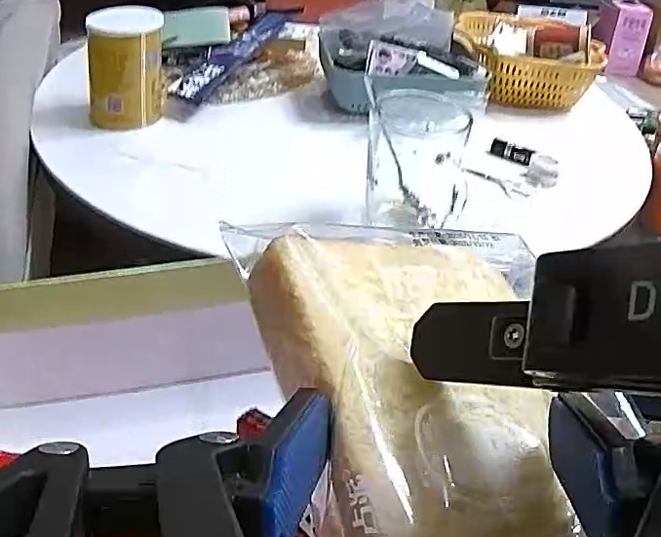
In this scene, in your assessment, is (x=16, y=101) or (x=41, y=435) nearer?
(x=41, y=435)

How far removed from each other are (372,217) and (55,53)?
566 millimetres

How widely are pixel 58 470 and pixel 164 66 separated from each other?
2.565 feet

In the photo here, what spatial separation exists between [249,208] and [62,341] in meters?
0.36

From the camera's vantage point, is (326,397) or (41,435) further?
(41,435)

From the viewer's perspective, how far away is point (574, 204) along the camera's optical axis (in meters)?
0.70

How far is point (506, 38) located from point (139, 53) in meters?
0.49

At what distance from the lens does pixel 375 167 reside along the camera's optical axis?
603 millimetres

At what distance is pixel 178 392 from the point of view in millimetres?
326

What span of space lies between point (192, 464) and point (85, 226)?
598 millimetres

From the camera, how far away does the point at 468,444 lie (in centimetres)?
14.5

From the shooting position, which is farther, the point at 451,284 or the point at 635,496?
the point at 451,284

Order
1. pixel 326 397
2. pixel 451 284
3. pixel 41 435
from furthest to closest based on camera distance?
pixel 41 435
pixel 451 284
pixel 326 397

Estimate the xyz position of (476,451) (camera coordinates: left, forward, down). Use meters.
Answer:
(-0.029, 0.144, 0.038)

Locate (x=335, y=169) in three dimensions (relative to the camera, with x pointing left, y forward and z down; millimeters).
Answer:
(-5, 718, -98)

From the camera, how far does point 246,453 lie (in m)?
0.11

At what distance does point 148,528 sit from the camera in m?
0.10

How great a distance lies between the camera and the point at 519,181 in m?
0.73

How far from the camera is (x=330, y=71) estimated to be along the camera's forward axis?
80.2 centimetres

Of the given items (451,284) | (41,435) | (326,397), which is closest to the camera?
(326,397)

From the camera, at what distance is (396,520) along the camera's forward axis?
13.5 centimetres

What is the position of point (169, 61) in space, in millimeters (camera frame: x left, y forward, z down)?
(195, 827, -240)
